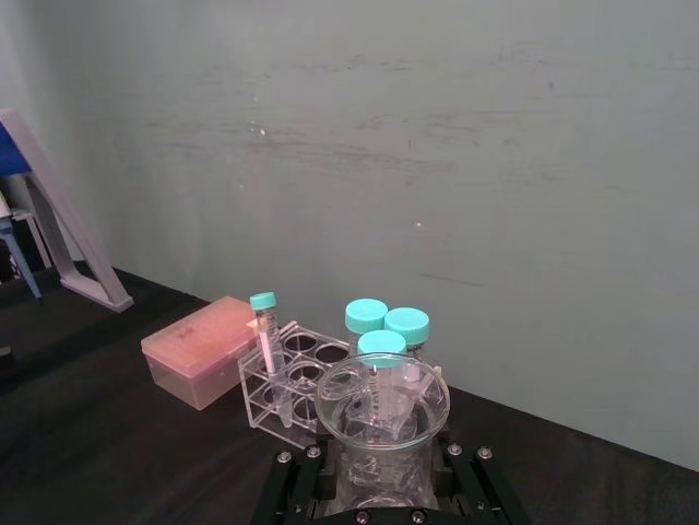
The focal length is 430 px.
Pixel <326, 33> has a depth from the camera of 665 mm.
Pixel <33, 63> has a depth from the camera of 1167 mm.
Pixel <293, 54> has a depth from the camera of 711 mm.
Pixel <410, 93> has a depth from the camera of 629 mm.
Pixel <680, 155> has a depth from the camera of 487 mm.
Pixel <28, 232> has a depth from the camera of 1420 mm.
